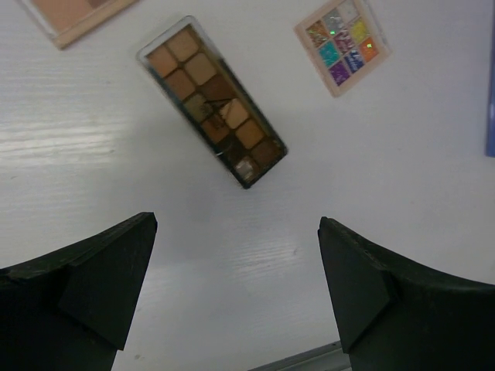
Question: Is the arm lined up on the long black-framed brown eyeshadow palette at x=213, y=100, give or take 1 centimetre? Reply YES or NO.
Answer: NO.

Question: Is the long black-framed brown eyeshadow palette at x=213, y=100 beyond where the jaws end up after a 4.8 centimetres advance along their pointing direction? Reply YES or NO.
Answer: YES.

